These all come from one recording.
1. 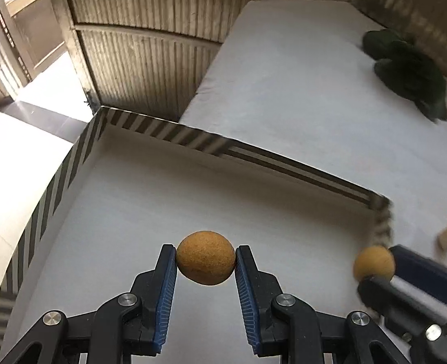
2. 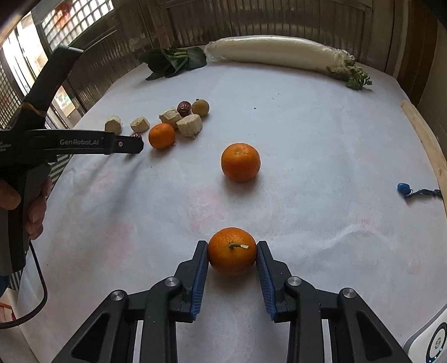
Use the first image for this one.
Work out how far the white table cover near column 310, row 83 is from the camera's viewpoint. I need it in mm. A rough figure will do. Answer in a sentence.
Seen from the camera, the white table cover near column 310, row 83 lies at a depth of 256 millimetres.
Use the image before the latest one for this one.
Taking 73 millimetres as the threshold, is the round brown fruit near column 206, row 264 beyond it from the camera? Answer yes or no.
yes
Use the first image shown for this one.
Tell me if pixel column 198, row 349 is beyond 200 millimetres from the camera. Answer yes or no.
no
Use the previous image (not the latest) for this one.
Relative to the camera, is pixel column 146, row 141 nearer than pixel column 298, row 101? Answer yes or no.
yes
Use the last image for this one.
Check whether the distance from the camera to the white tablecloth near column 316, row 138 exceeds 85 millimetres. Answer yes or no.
yes
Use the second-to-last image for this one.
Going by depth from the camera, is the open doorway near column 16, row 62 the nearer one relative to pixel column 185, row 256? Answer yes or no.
no
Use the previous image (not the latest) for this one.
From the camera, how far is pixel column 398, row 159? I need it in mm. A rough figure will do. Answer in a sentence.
Seen from the camera, pixel column 398, row 159 lies at a depth of 223 millimetres.
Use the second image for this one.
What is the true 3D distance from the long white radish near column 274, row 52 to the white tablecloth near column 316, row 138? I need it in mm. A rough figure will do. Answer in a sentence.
A string stretched from the long white radish near column 274, row 52 to the white tablecloth near column 316, row 138 would measure 232 millimetres.
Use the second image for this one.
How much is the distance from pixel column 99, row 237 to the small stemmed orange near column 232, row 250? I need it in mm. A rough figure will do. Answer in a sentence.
The 3D distance between pixel column 99, row 237 and the small stemmed orange near column 232, row 250 comes to 146 millimetres.
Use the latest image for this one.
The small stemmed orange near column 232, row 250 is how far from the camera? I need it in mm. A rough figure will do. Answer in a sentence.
The small stemmed orange near column 232, row 250 has a depth from the camera of 102 millimetres.
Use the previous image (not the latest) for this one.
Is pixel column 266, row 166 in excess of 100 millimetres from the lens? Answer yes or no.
yes
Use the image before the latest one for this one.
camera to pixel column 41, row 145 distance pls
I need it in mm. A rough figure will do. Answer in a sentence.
Pixel column 41, row 145 appears at a camera distance of 1070 millimetres.
